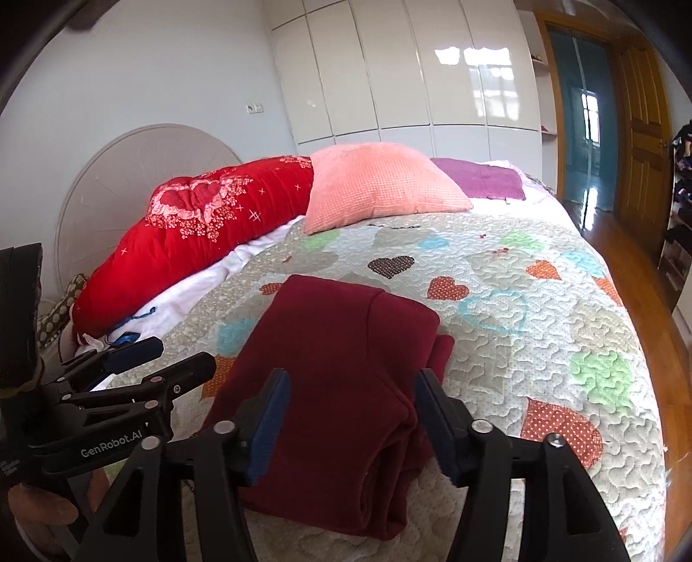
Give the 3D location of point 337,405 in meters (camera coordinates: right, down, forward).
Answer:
(-0.007, 0.069, 0.177)

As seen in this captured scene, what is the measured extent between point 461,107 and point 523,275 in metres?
1.81

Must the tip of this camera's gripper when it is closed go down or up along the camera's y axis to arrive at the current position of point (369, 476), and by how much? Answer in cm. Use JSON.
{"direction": "down", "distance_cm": 6.8}

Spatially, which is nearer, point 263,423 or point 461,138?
point 263,423

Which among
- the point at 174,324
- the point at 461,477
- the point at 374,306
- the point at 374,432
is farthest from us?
the point at 174,324

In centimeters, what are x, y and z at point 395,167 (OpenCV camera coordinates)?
(11.5, -33.0, 57.1)

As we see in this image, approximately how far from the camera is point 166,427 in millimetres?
87

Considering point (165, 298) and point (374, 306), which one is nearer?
point (374, 306)

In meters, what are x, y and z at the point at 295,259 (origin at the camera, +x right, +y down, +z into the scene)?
(-0.110, -0.097, 0.546)

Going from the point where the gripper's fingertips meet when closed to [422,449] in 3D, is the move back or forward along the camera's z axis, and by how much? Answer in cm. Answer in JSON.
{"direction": "forward", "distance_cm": 5.8}

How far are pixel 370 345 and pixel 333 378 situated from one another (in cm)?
4.3

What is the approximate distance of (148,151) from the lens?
976mm

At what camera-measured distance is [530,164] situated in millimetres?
1436

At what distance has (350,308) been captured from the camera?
10.25 inches

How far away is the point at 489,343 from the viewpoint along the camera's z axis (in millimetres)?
271

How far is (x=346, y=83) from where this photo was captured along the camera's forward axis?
1.57 meters

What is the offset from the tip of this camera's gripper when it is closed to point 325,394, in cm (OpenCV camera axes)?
(-1.7, 2.8, 5.8)

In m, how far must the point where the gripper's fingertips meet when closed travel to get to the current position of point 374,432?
0.05

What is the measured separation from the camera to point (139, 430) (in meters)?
0.08

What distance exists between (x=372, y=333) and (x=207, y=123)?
1.88 m

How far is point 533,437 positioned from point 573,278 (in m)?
0.29

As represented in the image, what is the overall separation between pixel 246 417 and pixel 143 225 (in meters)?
0.69

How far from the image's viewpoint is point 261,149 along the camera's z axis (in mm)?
1802

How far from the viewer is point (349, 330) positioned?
237 mm

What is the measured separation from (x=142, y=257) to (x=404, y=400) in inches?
24.10

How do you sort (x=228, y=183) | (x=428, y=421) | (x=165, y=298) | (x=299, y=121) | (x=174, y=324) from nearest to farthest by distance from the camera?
(x=428, y=421) → (x=174, y=324) → (x=165, y=298) → (x=228, y=183) → (x=299, y=121)

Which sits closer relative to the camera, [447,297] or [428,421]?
[428,421]
